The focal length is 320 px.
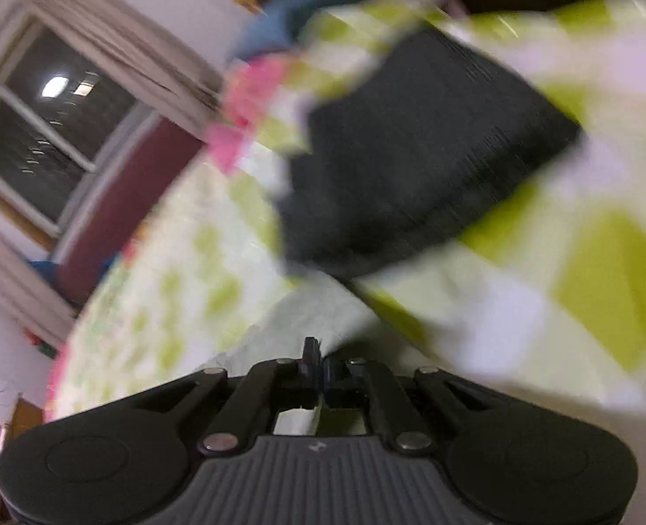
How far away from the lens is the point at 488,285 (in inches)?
6.02

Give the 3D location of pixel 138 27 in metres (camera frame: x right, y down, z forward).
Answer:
(-1.180, -1.520, 1.451)

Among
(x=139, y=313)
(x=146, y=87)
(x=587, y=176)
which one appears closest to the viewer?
(x=587, y=176)

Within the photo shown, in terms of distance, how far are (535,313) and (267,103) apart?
53.9cm

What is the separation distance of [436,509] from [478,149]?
16.5cm

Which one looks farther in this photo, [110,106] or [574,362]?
[110,106]

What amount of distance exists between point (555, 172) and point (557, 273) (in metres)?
0.067

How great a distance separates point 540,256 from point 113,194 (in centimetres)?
231.1

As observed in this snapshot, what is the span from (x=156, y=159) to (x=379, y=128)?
2.058 m

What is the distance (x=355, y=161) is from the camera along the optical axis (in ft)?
0.675

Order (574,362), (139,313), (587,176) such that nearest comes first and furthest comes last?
(574,362), (587,176), (139,313)

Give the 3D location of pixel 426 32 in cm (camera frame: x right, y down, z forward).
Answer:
(9.3, -20.4, 22.8)

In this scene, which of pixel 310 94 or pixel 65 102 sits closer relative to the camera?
pixel 310 94

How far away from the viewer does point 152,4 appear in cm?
143.2

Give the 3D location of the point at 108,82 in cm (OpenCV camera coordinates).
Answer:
(-154.9, -131.4, 173.1)

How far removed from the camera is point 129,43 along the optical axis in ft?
4.745

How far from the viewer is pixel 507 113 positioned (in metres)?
0.148

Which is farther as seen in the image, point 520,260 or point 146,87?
point 146,87

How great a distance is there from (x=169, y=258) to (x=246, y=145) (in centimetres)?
26.1

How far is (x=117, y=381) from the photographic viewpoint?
1.398 feet

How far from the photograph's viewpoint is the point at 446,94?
184 mm

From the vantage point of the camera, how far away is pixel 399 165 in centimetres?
18.5

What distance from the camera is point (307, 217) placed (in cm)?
21.7
